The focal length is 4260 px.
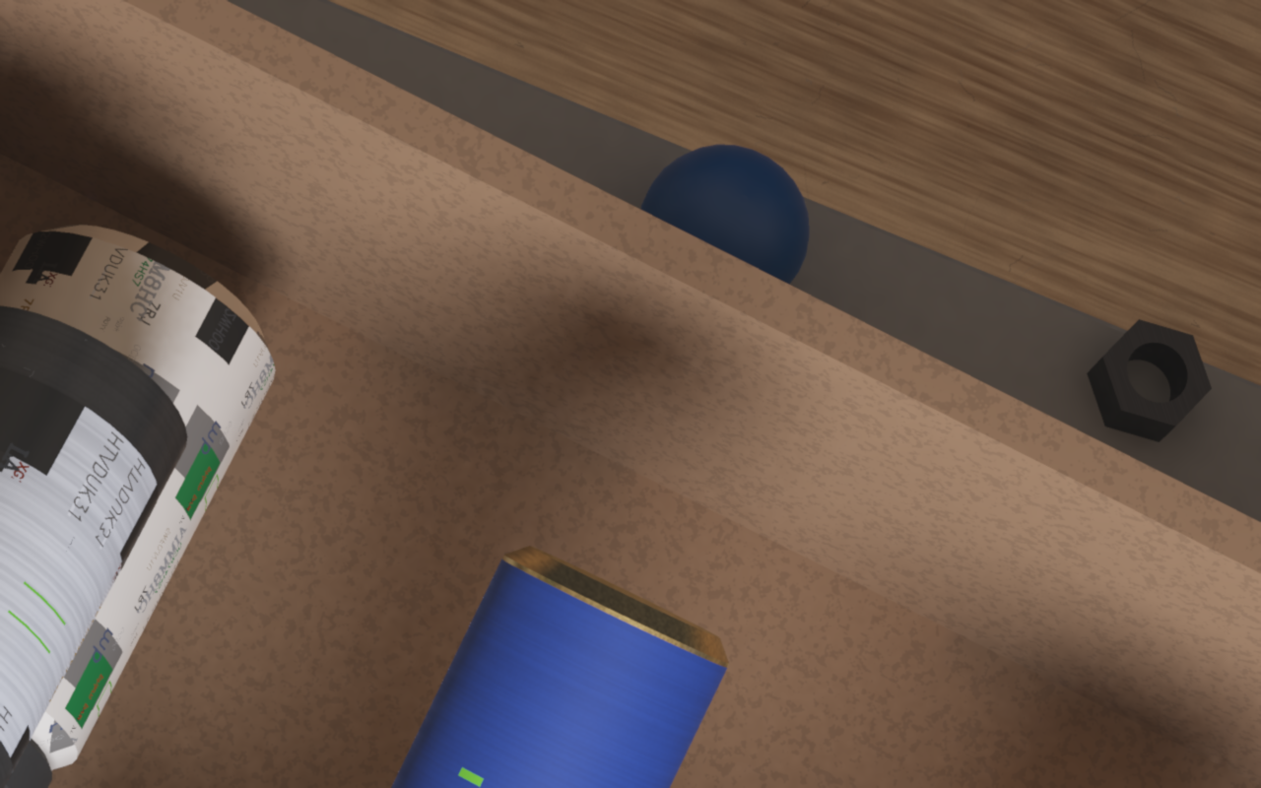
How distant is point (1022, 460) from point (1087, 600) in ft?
0.219

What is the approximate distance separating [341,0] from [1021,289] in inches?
34.65

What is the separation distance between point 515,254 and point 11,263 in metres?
0.120

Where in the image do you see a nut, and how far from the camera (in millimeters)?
(1164, 357), 1093 millimeters

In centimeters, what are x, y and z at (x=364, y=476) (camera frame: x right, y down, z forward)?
(-6.5, 2.0, 104.2)

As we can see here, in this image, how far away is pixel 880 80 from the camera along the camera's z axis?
1979 millimetres

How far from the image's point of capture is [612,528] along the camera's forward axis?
1.051 m

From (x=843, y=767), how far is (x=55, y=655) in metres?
0.233

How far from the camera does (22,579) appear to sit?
34.76 inches

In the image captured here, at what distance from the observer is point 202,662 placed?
101.9cm

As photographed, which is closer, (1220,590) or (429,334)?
(1220,590)

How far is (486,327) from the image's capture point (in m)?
1.017

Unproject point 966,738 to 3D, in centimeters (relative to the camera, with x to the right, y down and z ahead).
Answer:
(8.3, 8.5, 105.3)

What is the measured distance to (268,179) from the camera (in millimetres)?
995

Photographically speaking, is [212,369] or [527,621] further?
[212,369]

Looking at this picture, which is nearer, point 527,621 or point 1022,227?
point 527,621

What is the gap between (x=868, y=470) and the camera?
3.269 feet

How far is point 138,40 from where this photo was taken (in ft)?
3.142
